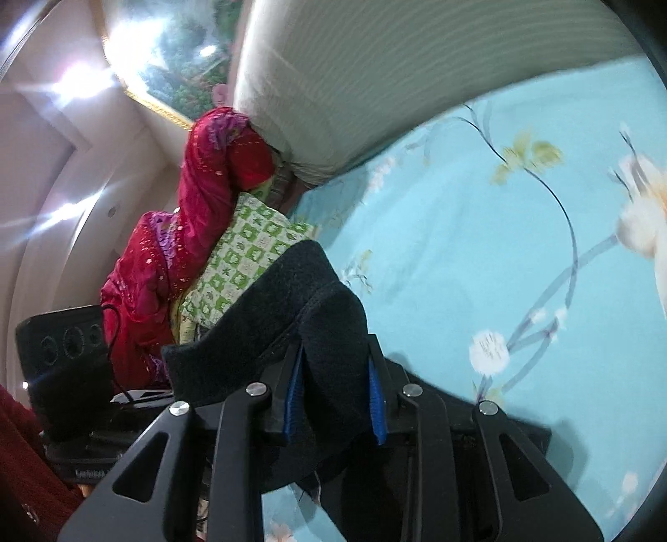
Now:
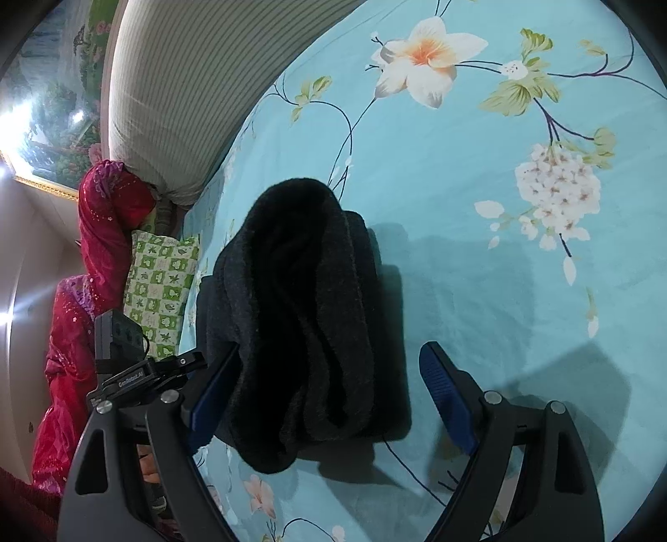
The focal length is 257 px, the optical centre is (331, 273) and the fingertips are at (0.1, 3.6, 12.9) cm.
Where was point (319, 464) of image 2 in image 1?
out of view
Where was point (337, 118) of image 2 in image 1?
[561, 228]
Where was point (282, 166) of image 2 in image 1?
[465, 237]
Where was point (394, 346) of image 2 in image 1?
out of view
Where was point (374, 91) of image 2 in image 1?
[616, 223]
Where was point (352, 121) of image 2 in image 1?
[579, 249]
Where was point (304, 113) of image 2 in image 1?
[514, 182]
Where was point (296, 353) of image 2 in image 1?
out of view
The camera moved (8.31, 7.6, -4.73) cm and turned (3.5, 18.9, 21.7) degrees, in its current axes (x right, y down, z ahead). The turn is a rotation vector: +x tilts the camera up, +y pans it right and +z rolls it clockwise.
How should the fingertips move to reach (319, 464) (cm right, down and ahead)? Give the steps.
Same point in image 1: out of view, so can't triangulate
Depth ≈ 14.5 cm
Right of the camera ≈ -0.9 cm
Down from the camera ≈ 13.5 cm
From the fingertips = (right, down, depth) - fingertips = (-0.9, 13.5, 14.5) - (0.1, 3.6, 12.9) = (-1.0, 9.9, 1.6) cm
Is that point where the fingertips would close? no
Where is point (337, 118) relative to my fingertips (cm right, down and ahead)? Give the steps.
Same point in image 1: (561, 228)
Lens distortion: too large to triangulate
Depth ≈ 20.7 cm
Right of the camera ≈ 0.6 cm
Down from the camera ≈ -14.4 cm
From the fingertips = (right, down, depth) - fingertips = (0.6, -14.4, 20.7) - (0.1, 3.6, 12.9) = (0.5, -18.0, 7.8) cm
Is that point where the fingertips would close? no
